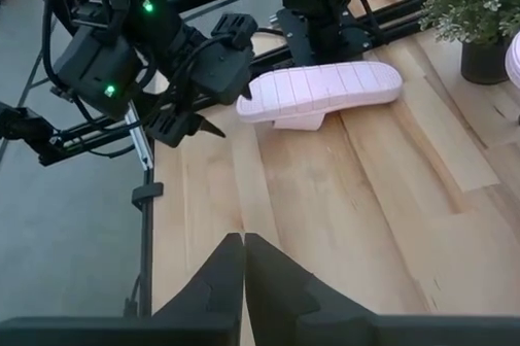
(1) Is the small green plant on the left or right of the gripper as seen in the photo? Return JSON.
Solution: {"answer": "right"}
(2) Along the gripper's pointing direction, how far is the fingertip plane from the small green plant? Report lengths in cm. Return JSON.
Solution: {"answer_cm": 30.5}
